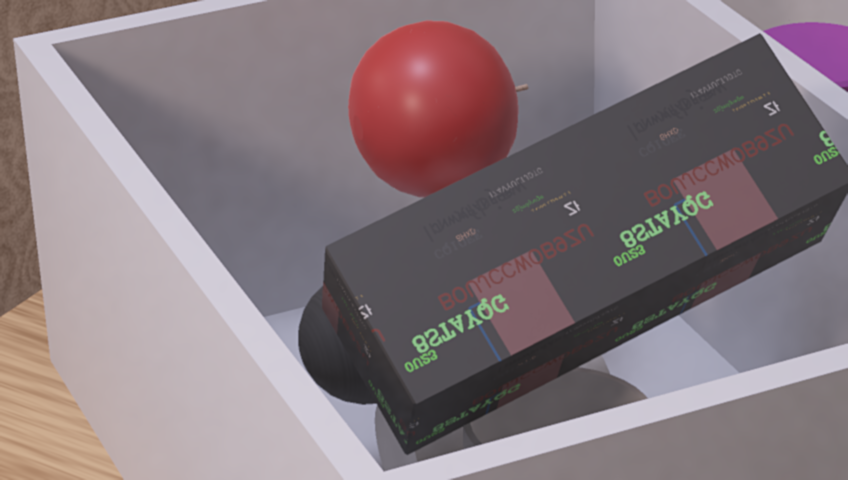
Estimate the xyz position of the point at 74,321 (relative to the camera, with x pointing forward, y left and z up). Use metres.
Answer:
(1.157, 0.159, -0.037)

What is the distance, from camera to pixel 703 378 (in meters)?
1.190

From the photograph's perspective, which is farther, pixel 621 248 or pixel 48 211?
pixel 48 211

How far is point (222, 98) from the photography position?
1185mm

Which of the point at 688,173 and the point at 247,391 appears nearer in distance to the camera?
the point at 247,391

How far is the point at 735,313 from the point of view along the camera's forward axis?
3.883ft

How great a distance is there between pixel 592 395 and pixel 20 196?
1.885ft

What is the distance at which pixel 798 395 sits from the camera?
0.881 m

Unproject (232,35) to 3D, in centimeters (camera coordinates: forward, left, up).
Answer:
(117.2, 8.8, 9.4)

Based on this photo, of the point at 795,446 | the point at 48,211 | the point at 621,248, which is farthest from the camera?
the point at 48,211

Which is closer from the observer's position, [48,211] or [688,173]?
[688,173]

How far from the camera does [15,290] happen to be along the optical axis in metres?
1.538

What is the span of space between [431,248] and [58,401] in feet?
0.979

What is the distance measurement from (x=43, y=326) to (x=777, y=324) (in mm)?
362

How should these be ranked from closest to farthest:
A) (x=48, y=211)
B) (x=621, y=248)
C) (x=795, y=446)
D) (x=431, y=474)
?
1. (x=431, y=474)
2. (x=795, y=446)
3. (x=621, y=248)
4. (x=48, y=211)

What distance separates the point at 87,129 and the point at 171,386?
120 mm

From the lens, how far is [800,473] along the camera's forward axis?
2.948 ft

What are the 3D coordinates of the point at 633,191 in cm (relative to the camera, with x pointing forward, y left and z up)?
(97.5, -8.0, 1.9)

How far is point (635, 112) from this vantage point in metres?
0.987

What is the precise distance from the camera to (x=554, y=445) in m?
0.848

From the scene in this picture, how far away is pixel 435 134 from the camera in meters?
1.088

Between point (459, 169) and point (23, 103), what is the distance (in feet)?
0.676

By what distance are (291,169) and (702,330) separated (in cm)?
21.1
